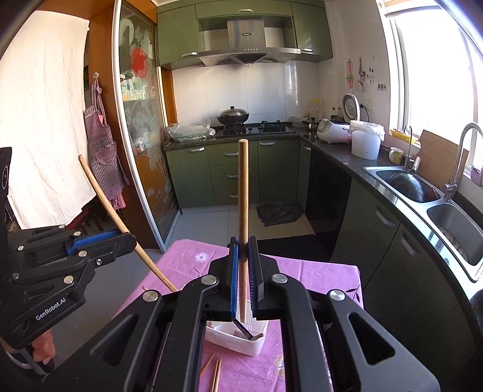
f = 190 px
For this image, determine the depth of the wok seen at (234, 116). Looks like 65.2 inches.
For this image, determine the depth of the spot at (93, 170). Looks like 38.5 inches.
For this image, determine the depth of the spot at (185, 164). Looks like 67.4 inches.
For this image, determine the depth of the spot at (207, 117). Looks like 77.8 inches.
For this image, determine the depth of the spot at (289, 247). Looks like 58.2 inches.
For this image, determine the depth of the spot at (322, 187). Looks like 49.1 inches.
